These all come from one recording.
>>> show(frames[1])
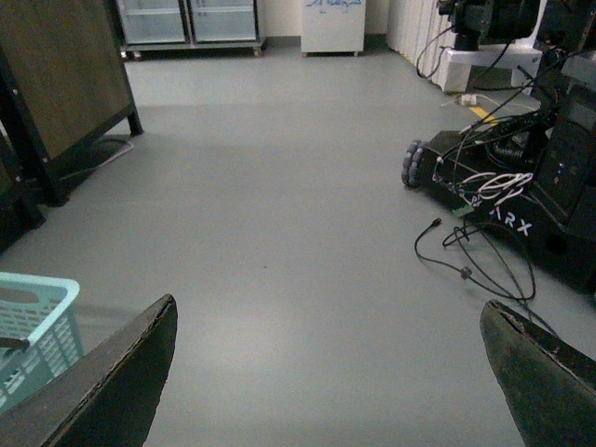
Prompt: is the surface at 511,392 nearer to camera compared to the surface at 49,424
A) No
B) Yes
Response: A) No

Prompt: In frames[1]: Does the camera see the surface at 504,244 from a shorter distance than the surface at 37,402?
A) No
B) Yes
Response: A) No

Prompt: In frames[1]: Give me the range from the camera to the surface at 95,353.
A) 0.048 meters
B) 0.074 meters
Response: B) 0.074 meters

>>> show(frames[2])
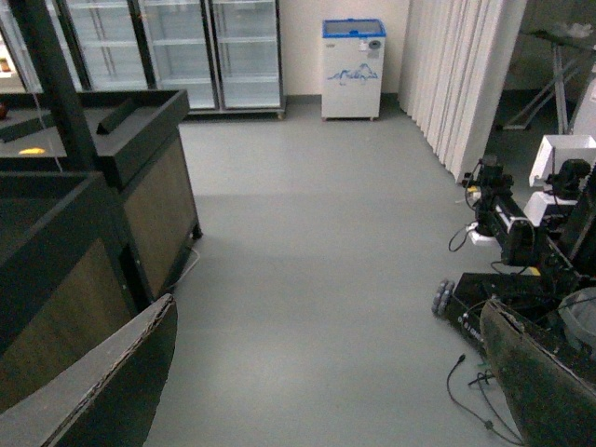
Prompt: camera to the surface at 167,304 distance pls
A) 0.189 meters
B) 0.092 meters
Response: B) 0.092 meters

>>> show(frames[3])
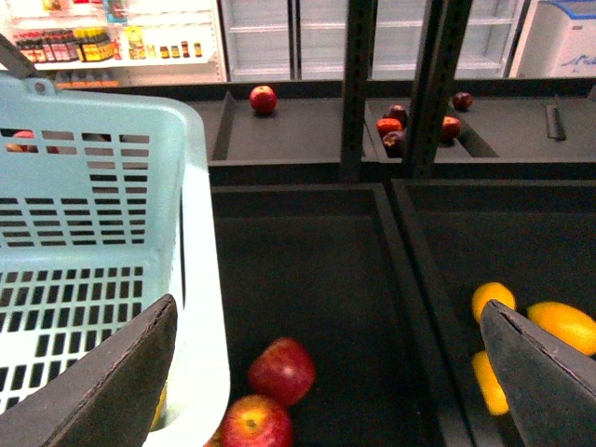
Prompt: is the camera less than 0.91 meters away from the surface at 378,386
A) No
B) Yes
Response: B) Yes

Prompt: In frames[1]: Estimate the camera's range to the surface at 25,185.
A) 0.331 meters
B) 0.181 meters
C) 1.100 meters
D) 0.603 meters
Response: C) 1.100 meters

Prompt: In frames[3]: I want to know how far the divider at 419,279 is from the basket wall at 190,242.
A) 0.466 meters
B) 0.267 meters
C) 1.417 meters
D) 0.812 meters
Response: A) 0.466 meters

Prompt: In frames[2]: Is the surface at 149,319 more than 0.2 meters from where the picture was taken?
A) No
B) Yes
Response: A) No

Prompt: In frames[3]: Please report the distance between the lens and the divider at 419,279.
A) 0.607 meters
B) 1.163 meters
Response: A) 0.607 meters

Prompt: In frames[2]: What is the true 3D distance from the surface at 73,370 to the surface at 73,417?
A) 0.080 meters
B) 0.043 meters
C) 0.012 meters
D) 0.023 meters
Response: C) 0.012 meters

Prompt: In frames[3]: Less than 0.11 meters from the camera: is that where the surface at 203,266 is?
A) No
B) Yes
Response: A) No

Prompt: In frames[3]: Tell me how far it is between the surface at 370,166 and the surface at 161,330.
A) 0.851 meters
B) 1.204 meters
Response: A) 0.851 meters

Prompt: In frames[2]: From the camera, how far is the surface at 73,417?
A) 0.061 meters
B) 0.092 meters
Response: A) 0.061 meters

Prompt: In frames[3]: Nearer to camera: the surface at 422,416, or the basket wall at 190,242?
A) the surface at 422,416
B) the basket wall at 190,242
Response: B) the basket wall at 190,242

